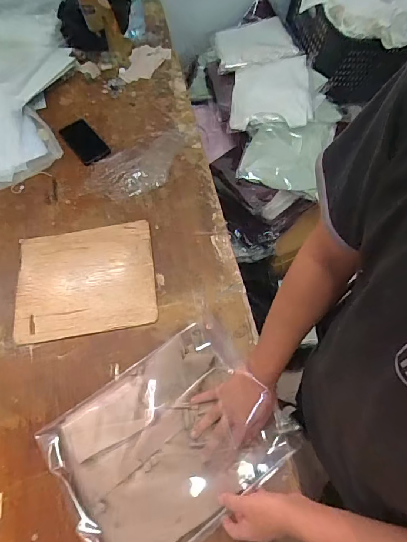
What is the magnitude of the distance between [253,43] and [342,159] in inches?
43.24

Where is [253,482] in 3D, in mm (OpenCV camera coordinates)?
(76, 323, 574)

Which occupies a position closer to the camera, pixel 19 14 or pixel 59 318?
pixel 59 318

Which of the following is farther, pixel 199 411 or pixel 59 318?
pixel 59 318

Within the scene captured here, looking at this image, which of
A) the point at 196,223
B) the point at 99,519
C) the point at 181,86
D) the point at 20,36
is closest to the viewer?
the point at 99,519

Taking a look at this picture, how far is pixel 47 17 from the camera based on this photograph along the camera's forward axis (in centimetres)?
107.8

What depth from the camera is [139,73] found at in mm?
1100

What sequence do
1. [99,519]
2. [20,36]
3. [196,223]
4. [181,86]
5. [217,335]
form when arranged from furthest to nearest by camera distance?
[20,36] → [181,86] → [196,223] → [217,335] → [99,519]

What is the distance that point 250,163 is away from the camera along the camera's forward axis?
123.8 centimetres

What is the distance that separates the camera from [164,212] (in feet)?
2.821

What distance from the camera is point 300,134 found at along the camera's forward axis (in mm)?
1221

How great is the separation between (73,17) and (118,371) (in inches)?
40.75

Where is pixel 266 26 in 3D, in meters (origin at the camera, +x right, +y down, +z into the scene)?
(0.224, -0.875, 1.343)

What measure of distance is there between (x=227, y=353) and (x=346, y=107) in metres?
1.212

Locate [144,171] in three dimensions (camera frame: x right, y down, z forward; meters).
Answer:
(-0.141, -0.237, 0.900)

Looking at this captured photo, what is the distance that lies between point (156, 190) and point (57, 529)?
67.7cm

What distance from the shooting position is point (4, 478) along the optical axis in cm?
61.9

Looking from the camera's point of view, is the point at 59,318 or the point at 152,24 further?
the point at 152,24

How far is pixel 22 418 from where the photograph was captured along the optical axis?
2.195 ft

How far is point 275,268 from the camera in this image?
4.672 feet

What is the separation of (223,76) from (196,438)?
1169 millimetres

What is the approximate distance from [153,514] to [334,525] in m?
0.264

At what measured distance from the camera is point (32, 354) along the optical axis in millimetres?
717
